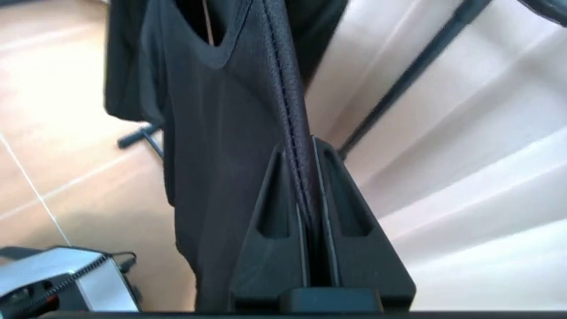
Estimate the distance between the camera and the surface at (460, 77). I need it in centimetres. Answer in a sentence. The estimated depth of the surface at (460, 77) from the camera is 55.5 centimeters.
Estimate the distance between the camera and the surface at (61, 204). I need it in centimetres. Answer in a sentence. The estimated depth of the surface at (61, 204) from the camera is 105.8 centimeters.
Estimate the distance between the camera and the surface at (75, 89). I need it in centimetres. Answer in a sentence. The estimated depth of the surface at (75, 89) from the camera is 128.5 centimeters.
